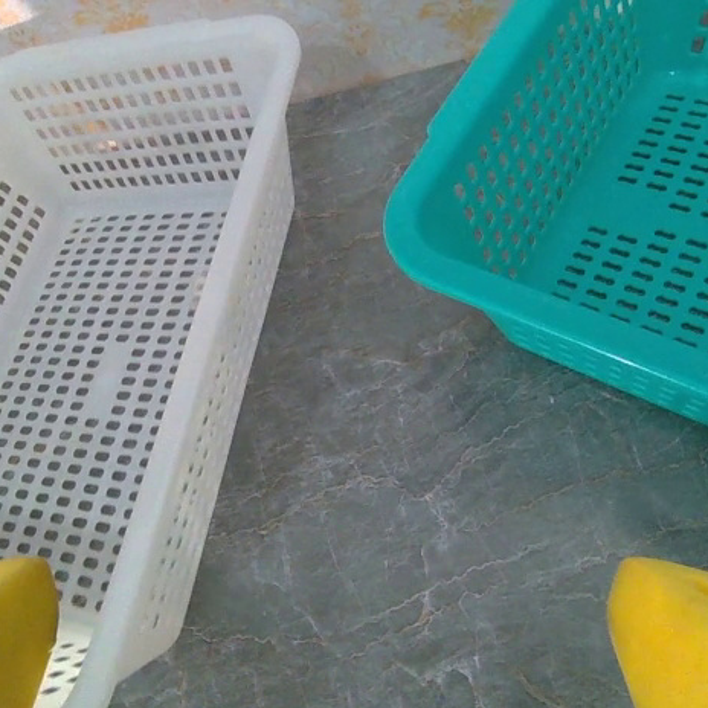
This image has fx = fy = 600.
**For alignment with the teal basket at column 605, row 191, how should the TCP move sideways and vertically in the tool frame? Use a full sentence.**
To center the teal basket at column 605, row 191 on the tool axis, the gripper moves 14.7 cm right and 1.5 cm up.

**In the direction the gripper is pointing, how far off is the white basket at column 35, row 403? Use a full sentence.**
The fingertips would draw level with the white basket at column 35, row 403 after a forward move of 25.7 cm.

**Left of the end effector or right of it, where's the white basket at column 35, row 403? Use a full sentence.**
From the hand's current position, the white basket at column 35, row 403 is to the left.

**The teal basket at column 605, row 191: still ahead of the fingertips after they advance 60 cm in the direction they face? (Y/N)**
N.

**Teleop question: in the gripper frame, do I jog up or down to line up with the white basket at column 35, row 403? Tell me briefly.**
Go down.

